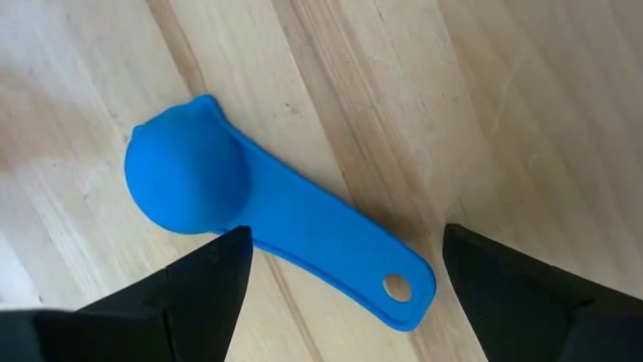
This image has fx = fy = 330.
The image puts the surface at x=187, y=267 at a depth of 0.073 meters.
Of the pair the surface at x=187, y=146 and the surface at x=101, y=221, the one farther out is the surface at x=101, y=221.
The distance of the surface at x=187, y=146 from the blue measuring cup at x=271, y=217 is about 0.036 meters.
The blue measuring cup at x=271, y=217 sits 0.114 meters from the camera.
From the lens, the surface at x=243, y=265 is about 0.093 meters away.
